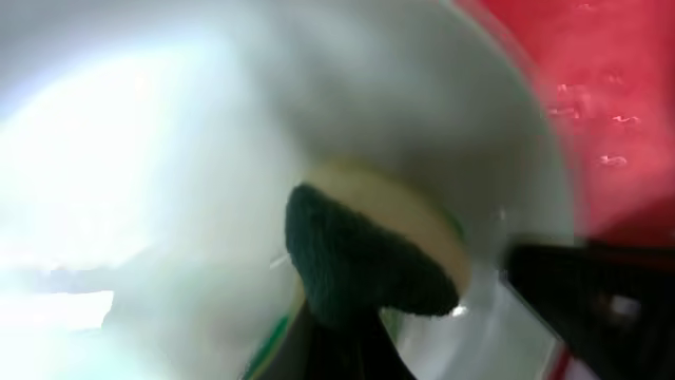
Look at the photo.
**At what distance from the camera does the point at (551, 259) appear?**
10.2 centimetres

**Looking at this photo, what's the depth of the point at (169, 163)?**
7.4 centimetres

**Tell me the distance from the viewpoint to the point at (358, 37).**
7.9 centimetres

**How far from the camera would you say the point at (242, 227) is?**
8.4 centimetres

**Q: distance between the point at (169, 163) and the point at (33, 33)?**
3.4 centimetres

